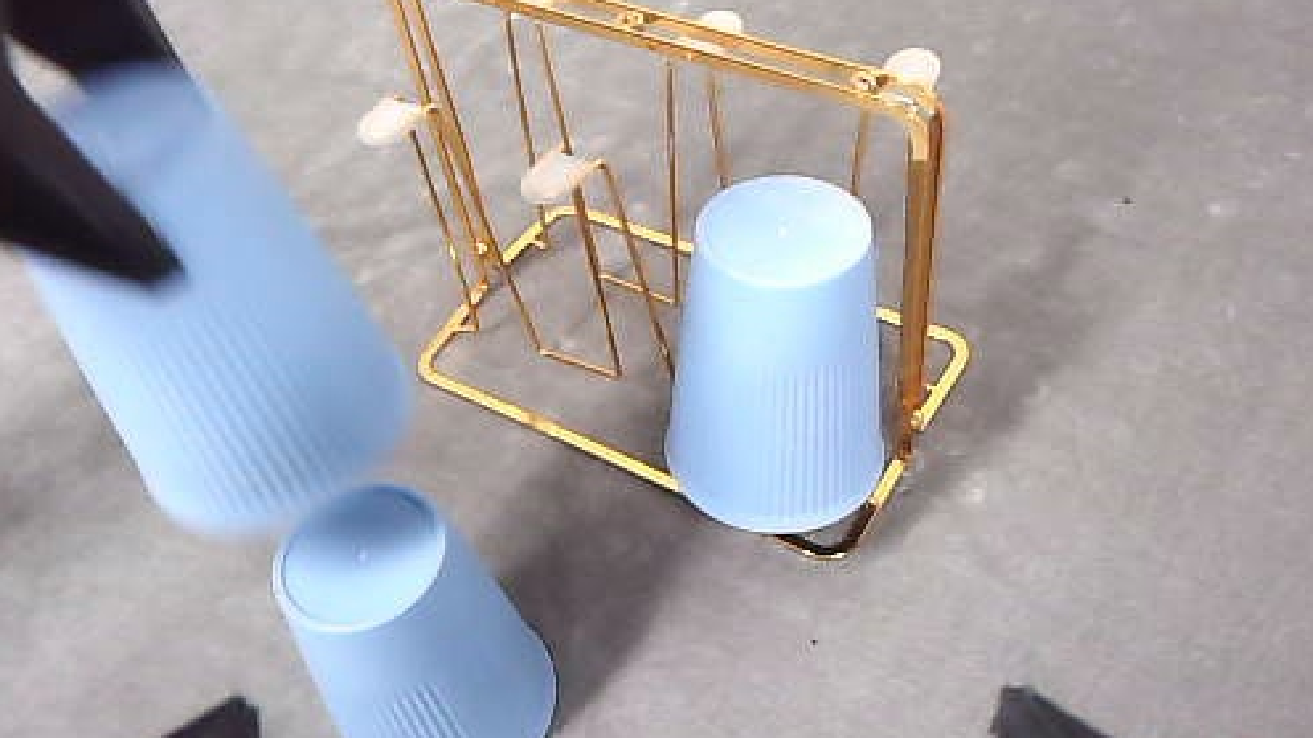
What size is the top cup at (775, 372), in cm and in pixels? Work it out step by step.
Real size ≈ 12.6 cm
Endpoints: (775, 175), (775, 533)
Size in pixels = 533 - 175 = 358 px
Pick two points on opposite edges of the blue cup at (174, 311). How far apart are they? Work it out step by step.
Real size ≈ 6.2 cm
Endpoints: (83, 370), (308, 226)
Size in pixels = √((308 - 83)² + (370 - 226)²) = 267 px
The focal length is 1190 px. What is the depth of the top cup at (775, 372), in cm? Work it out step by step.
Distance = focal length × real size / size in pixels = 1190 × 12.6 / 358 = 41.9 cm
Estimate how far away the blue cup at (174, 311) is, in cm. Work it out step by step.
Distance = focal length × real size / size in pixels = 1190 × 6.2 / 267 = 27.6 cm
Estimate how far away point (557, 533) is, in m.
0.50
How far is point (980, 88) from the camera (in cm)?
62.6
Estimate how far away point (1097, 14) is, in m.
0.65
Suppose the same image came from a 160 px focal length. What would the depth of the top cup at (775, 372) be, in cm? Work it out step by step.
Distance = focal length × real size / size in pixels = 160 × 12.6 / 358 = 5.6 cm
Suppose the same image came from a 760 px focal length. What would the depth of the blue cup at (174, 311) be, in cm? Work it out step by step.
Distance = focal length × real size / size in pixels = 760 × 6.2 / 267 = 17.6 cm
